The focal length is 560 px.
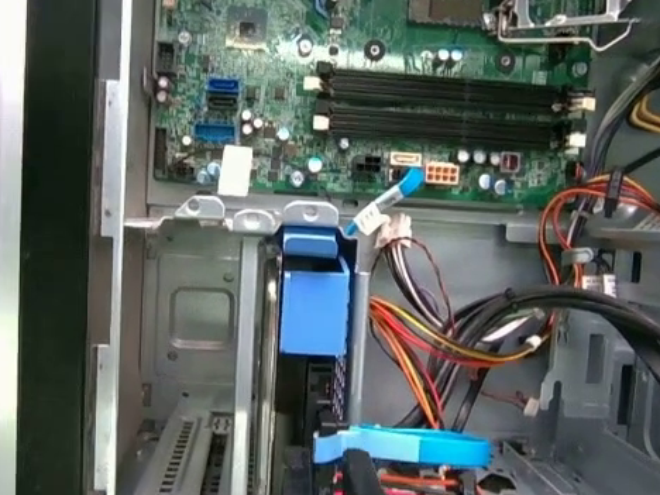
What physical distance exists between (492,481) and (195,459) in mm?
162

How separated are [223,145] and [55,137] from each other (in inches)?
6.26

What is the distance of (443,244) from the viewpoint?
33.7cm

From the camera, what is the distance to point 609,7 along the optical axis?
307 millimetres

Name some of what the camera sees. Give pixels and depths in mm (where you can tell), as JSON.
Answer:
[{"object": "disk", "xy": [312, 312], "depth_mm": 177}, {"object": "blue ribbon cable", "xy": [404, 446]}]

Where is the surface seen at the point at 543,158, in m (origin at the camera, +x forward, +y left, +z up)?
(0.331, -0.123, 0.051)

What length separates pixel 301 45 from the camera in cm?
30.9

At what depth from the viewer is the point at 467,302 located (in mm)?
342

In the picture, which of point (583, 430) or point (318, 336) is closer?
point (318, 336)

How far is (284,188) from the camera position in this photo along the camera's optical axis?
0.314m

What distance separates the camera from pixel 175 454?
0.860 ft

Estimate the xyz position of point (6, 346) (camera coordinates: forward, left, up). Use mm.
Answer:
(313, 191, -58)

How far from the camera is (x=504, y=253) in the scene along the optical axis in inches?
13.49

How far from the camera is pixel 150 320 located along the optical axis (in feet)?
1.052

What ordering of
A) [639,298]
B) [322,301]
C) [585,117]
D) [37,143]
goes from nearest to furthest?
[37,143]
[322,301]
[639,298]
[585,117]

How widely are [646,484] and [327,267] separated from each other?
0.200m

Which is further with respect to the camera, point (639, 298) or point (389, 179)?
point (389, 179)

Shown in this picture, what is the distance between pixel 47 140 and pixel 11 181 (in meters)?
0.193
